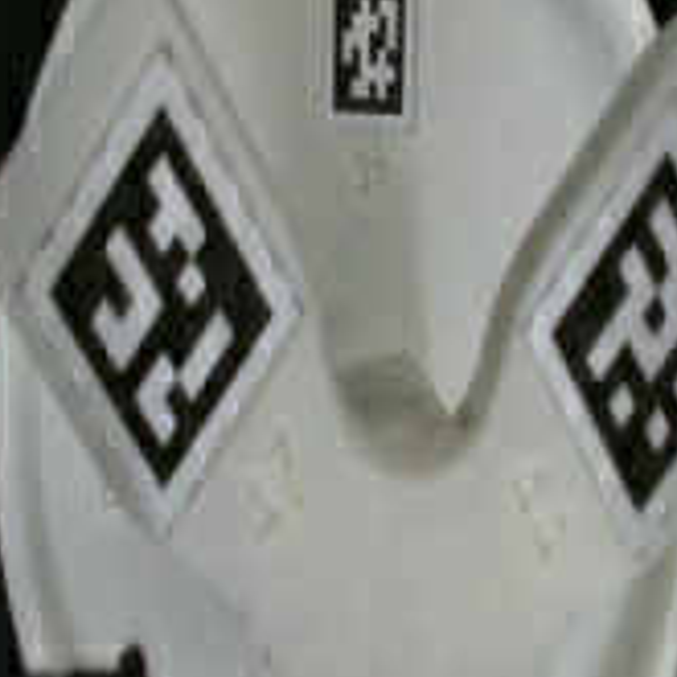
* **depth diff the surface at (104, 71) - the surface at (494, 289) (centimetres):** -11.3
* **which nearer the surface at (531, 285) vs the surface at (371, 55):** surface at (531, 285)
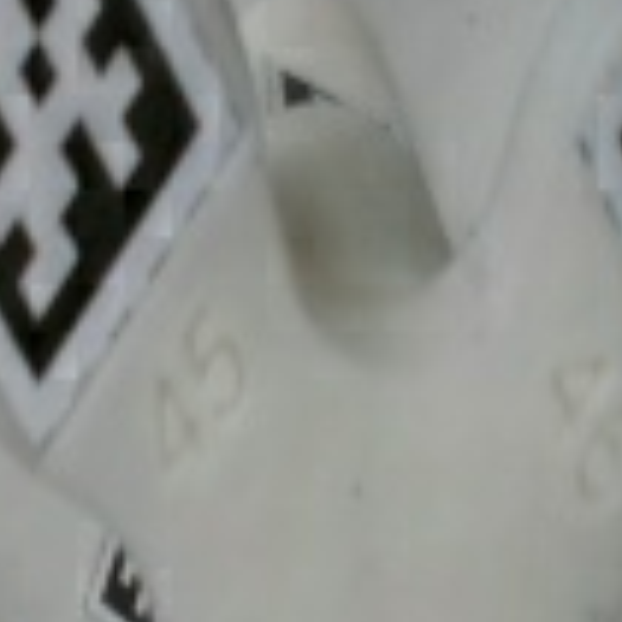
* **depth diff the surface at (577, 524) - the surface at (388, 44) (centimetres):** -10.3
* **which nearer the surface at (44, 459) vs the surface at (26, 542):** surface at (44, 459)
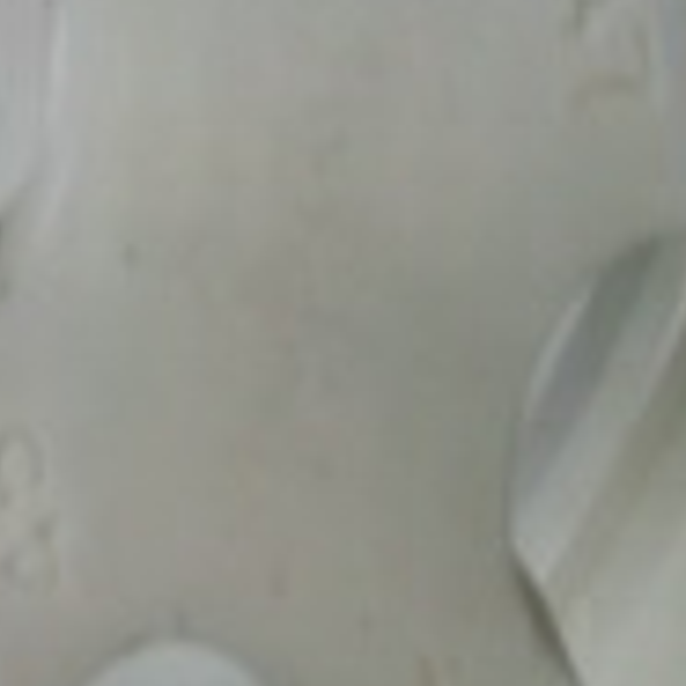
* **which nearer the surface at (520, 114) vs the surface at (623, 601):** surface at (520, 114)
